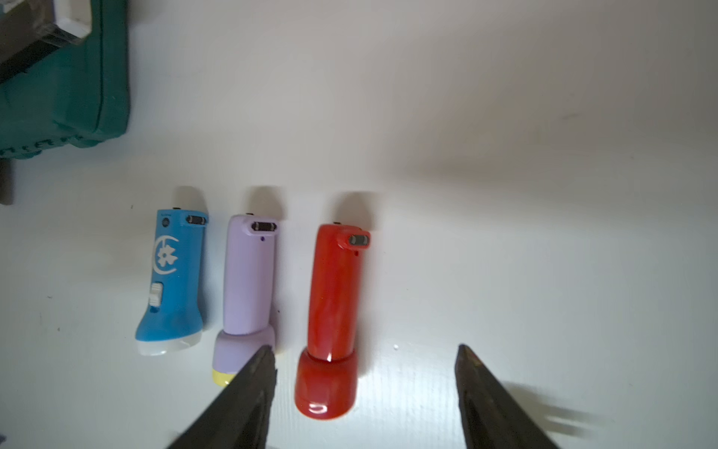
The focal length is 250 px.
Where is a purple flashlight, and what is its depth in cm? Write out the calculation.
Position in the image: (248, 280)
Edges: (223, 298), (271, 303)
Apparent span = sqrt((271 - 223)^2 + (303 - 298)^2) = 48 px
Physical span ≈ 3.7 cm
Depth = focal length * physical span / apparent span = 250 * 3.7 / 48 = 19.3 cm
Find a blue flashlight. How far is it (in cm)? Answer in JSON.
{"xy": [171, 280], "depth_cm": 22.0}
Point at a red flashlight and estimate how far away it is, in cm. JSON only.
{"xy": [334, 295], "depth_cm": 17.7}
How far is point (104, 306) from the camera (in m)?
0.29
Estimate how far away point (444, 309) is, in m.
0.18
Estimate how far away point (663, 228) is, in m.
0.15
